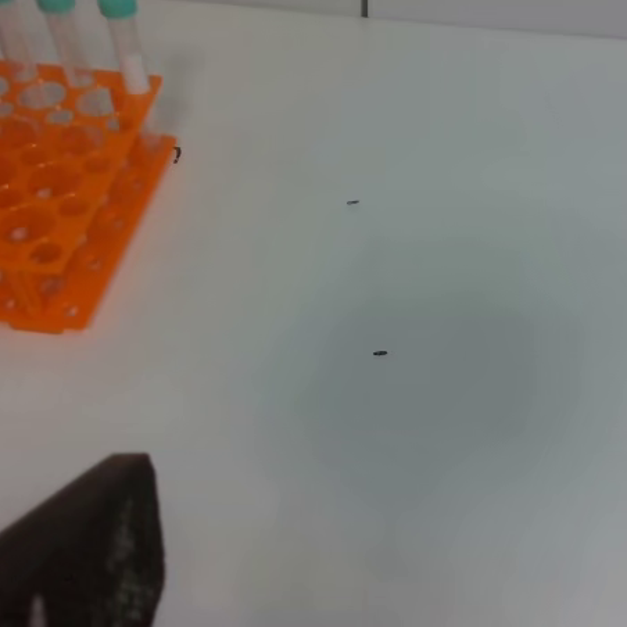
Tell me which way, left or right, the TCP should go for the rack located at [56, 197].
Left
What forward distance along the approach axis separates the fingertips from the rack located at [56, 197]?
13.9 in
